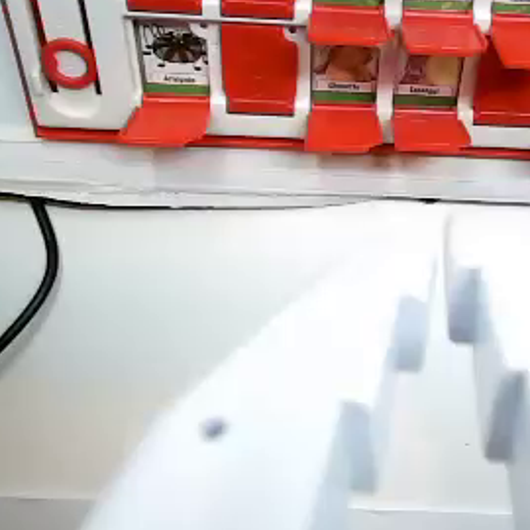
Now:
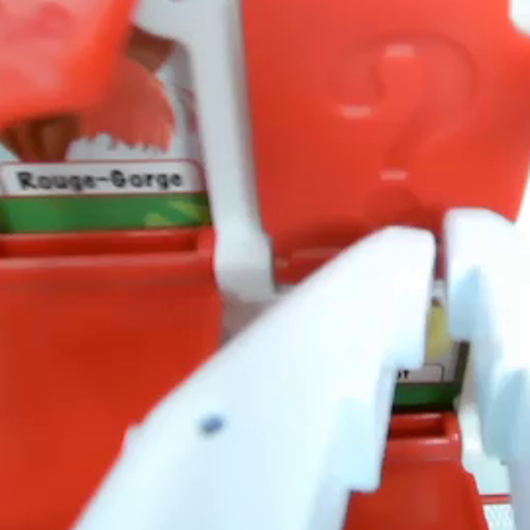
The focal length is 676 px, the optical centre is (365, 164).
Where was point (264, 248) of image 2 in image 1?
[400, 11]
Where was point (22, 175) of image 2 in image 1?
out of view
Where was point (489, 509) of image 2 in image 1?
[468, 161]
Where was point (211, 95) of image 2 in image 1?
out of view
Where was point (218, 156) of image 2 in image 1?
out of view
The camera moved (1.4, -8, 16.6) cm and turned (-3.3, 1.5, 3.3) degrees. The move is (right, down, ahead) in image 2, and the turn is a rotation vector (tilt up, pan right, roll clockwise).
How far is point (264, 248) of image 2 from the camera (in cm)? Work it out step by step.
In image 1: (400, 11)
Lens distortion: small
With the camera's turn undone = (400, 11) rotated by (3.3, -1.5, -3.3) degrees = (373, -32)
Disparity in y = -32 − 248 = -280 px
Pixels from centre = -32 − 164 = -196 px
Depth = (focal length × move down − pixels from centre × move ahead) / disparity = (676 × (-8) − (-196) × 16.6) / (-280) = (-5408 − (-3253.6)) / (-280) = -2154.4 / (-280) = 7.7 cm
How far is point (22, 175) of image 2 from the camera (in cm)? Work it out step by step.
In image 1: out of view, so can't triangulate
Depth ≈ 7.6 cm
